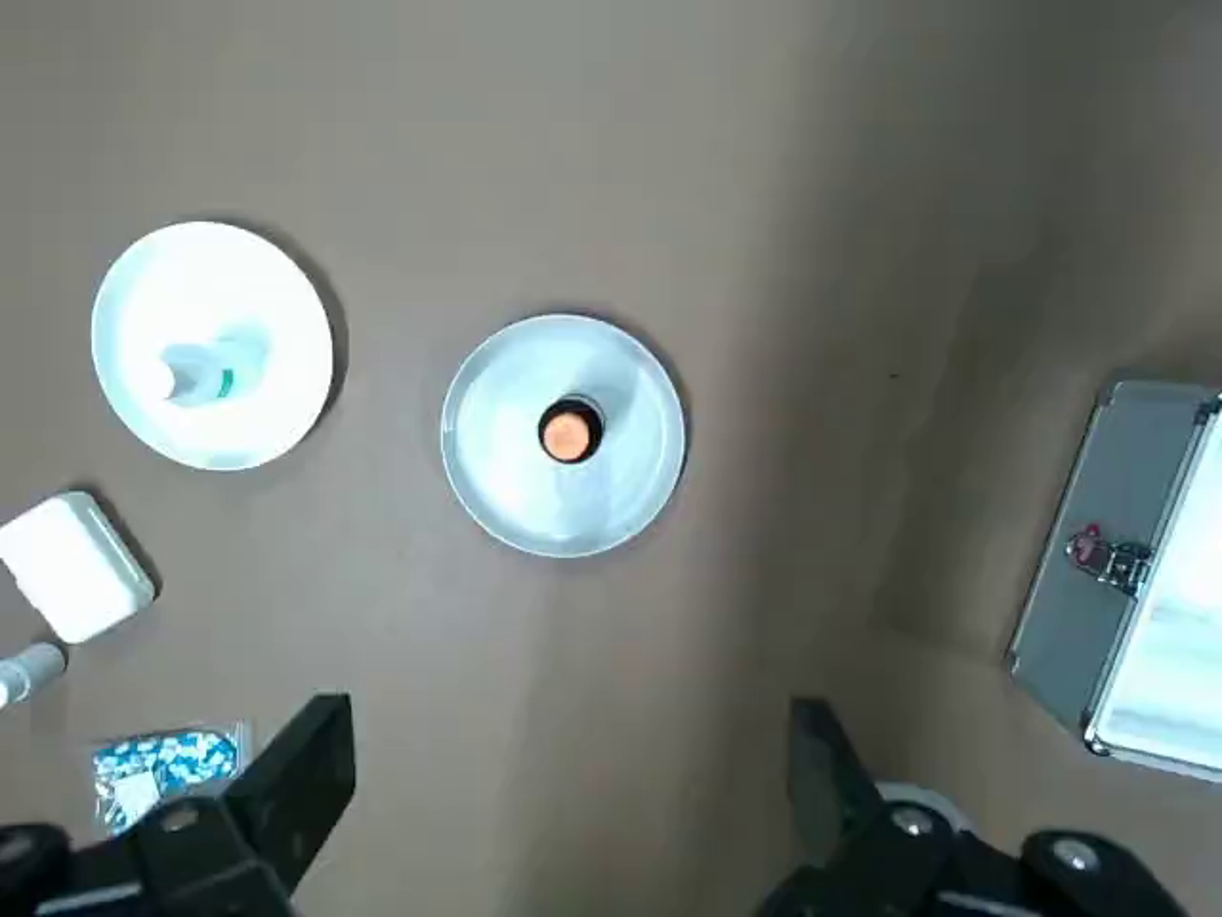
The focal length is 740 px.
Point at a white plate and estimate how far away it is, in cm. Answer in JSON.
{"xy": [545, 507], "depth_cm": 58.4}
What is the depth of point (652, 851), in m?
0.64
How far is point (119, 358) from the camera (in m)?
0.56
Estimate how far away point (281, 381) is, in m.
0.56
